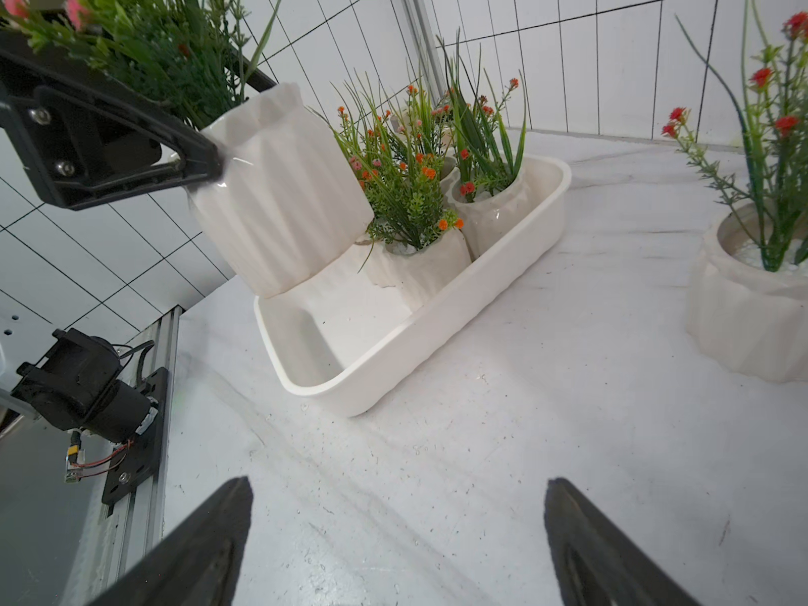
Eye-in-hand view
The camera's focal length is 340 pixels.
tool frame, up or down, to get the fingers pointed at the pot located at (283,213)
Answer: up
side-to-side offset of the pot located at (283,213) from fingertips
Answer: 59 mm to the left
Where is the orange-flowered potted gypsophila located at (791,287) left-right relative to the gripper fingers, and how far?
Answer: 208 mm to the right
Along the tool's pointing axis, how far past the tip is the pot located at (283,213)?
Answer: 110 mm
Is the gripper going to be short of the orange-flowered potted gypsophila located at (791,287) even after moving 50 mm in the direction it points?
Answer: yes
